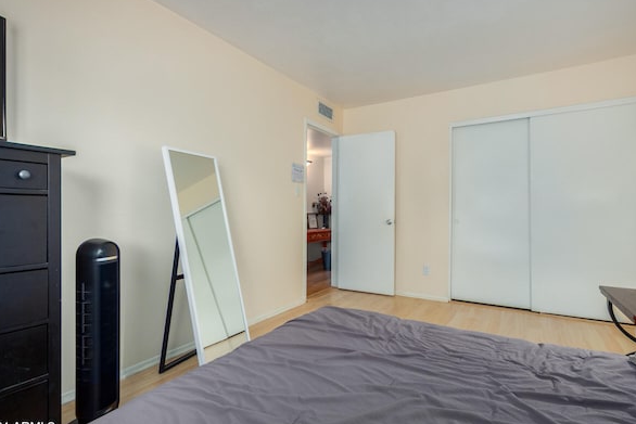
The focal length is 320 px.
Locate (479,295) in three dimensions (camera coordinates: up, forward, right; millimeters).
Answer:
(-972, 3616, 1874)

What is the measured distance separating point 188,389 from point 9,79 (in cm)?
177

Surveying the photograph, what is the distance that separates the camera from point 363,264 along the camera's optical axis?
423cm

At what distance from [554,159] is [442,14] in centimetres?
199

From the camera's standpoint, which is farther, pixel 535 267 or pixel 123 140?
pixel 535 267

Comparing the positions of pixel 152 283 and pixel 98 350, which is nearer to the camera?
pixel 98 350

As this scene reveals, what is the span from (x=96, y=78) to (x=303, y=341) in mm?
1930

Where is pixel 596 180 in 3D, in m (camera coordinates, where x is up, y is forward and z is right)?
(0.31, 3.03, 2.72)

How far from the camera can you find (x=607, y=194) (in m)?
2.98

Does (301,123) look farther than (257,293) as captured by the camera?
Yes

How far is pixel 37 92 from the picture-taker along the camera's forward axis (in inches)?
66.6

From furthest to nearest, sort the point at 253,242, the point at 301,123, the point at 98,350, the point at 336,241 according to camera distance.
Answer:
1. the point at 336,241
2. the point at 301,123
3. the point at 253,242
4. the point at 98,350

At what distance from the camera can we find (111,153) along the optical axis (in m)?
1.99

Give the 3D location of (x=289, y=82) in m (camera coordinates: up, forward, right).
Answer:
(1.40, 3.47, -0.31)

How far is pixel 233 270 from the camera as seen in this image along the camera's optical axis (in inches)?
98.8

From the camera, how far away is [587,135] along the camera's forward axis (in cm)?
306

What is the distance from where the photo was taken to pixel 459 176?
3.75 m

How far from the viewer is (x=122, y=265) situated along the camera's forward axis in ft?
6.70

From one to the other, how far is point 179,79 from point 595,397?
9.04 feet

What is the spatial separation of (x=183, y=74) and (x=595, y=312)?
4278mm

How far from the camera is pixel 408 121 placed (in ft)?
13.3

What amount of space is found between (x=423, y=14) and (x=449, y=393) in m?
2.45

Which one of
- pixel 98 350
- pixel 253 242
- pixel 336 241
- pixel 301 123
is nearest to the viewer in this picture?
pixel 98 350
